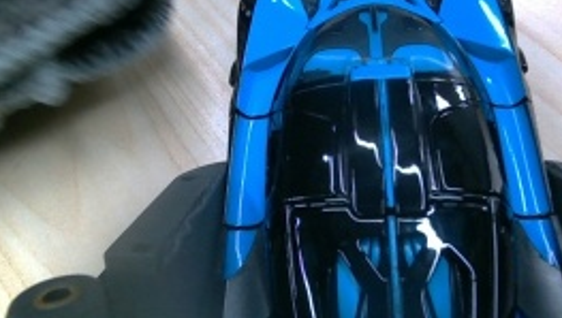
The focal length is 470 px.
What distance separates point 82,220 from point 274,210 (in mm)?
69

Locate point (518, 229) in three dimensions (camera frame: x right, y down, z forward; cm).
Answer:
(3.6, 1.1, 6.7)

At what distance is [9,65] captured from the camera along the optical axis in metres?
0.119

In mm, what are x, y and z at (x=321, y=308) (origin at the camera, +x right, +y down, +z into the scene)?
(6, 20, 62)

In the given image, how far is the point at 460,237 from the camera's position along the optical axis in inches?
2.42

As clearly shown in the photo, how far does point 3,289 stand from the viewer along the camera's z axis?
115mm

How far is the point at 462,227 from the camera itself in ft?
0.203

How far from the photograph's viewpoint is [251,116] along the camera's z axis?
0.087 metres

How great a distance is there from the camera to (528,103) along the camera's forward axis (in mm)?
80

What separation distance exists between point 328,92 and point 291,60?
18 mm

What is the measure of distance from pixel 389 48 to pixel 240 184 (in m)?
0.038

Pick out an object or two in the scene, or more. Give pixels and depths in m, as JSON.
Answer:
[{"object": "glossy blue toy car", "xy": [385, 199], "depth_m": 0.064}]

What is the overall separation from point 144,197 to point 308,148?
0.207ft

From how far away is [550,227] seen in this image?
6.8cm

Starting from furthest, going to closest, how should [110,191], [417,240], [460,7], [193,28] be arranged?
1. [193,28]
2. [110,191]
3. [460,7]
4. [417,240]

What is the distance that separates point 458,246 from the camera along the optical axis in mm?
61

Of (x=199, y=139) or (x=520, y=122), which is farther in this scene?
(x=199, y=139)

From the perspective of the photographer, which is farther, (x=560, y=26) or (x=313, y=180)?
(x=560, y=26)
